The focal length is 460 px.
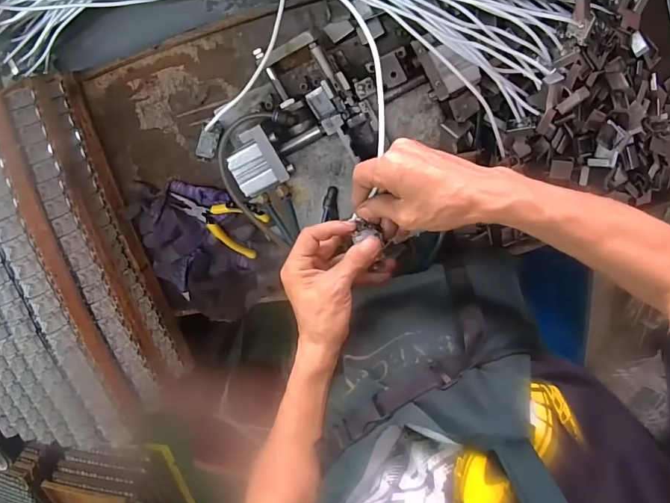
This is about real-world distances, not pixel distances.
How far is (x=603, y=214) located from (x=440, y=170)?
5.59 inches

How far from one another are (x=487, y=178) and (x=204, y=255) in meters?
0.425

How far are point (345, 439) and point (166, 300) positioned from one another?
1.347ft

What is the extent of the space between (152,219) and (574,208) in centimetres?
51.9

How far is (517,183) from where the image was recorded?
351 millimetres

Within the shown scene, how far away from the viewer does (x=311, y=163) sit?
0.528m

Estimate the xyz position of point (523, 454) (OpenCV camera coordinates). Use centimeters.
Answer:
(12.7, 13.2, 26.2)

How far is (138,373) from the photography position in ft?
1.877

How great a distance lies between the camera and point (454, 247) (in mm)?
590

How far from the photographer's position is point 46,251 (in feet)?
1.470

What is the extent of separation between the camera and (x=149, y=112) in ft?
1.874

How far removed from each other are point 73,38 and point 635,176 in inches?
32.70

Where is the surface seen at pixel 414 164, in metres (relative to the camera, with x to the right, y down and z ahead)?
(0.065, -0.068, 0.360)

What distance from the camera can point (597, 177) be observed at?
551 mm

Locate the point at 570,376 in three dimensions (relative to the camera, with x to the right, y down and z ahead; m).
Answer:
(0.195, 0.104, 0.333)

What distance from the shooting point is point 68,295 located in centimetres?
47.4

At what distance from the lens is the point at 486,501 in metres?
0.239
